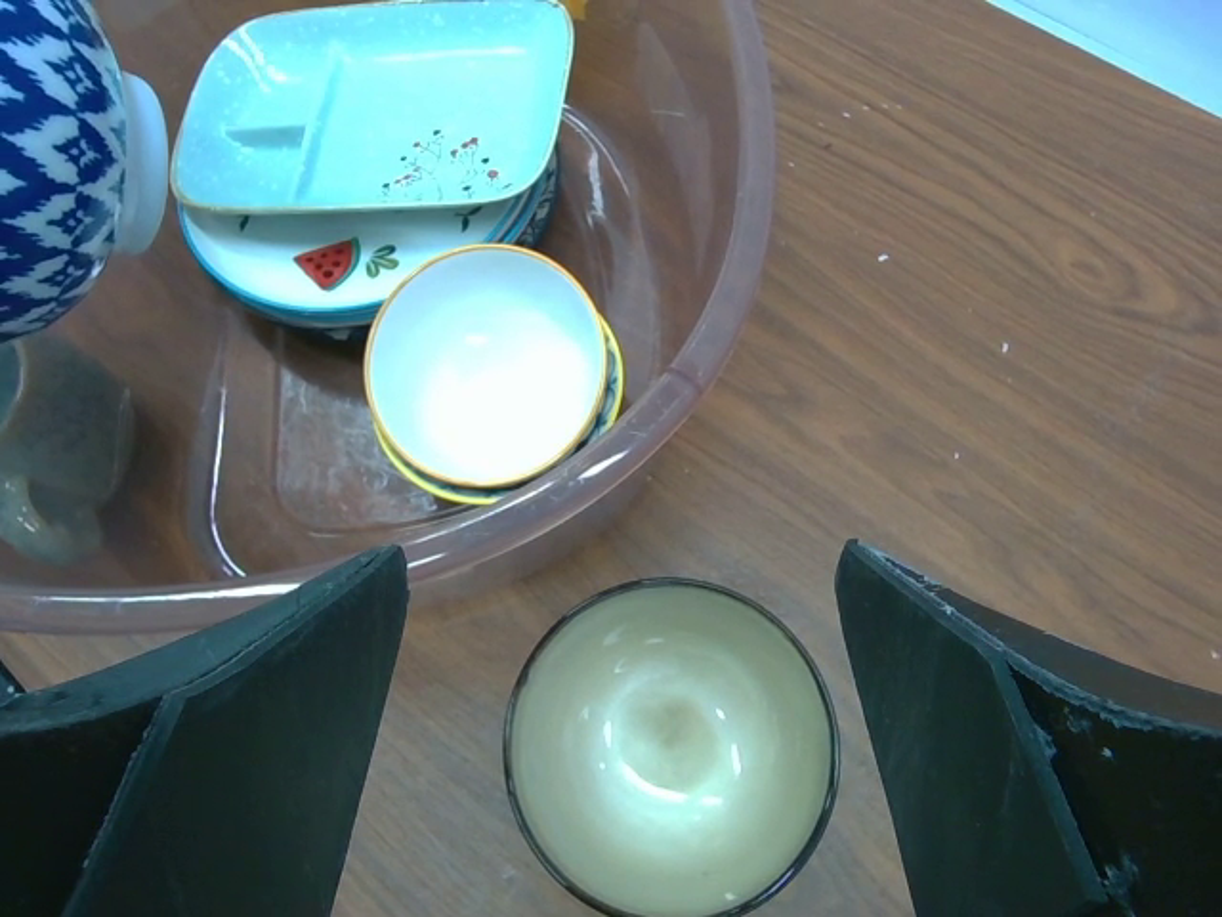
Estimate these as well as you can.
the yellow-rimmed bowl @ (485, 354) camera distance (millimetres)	352
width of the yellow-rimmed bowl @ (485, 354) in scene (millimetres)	111
